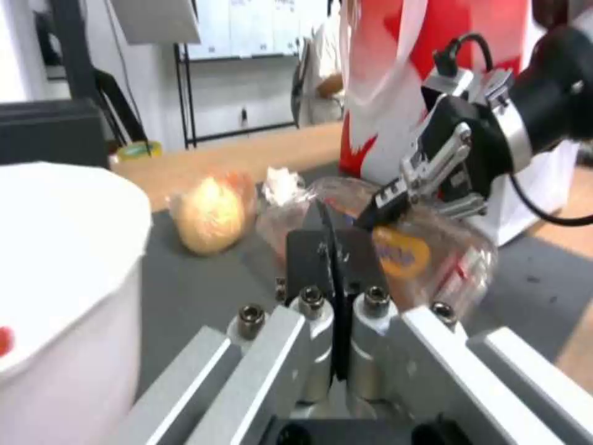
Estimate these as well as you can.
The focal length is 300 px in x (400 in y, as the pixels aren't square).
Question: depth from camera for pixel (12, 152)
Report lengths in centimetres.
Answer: I'd estimate 39.5 centimetres.

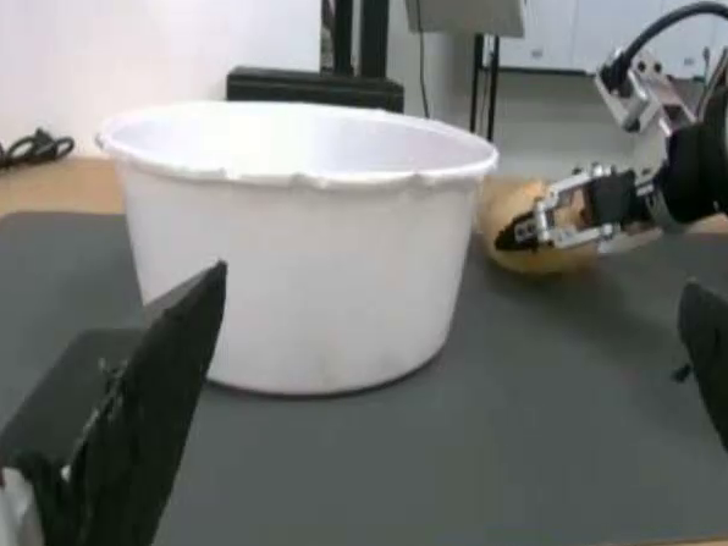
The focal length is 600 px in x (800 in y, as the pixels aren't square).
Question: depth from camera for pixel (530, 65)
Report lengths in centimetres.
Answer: I'd estimate 283.2 centimetres.

